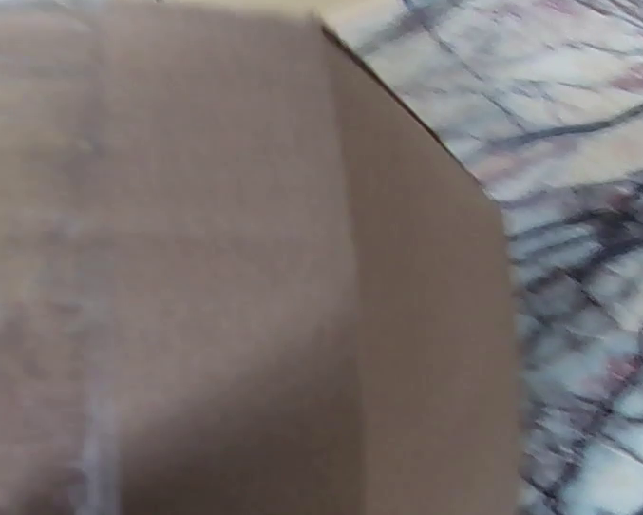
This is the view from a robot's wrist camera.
Depth estimate for the spot at (199,241), please. [centimeters] Write numbers in words. -> Eight centimetres
Depth estimate for the spot at (18,298), please. [centimeters] Write numbers in words. -> Seven centimetres
Depth estimate for the spot at (324,490), please. [centimeters] Write numbers in words. -> Nine centimetres
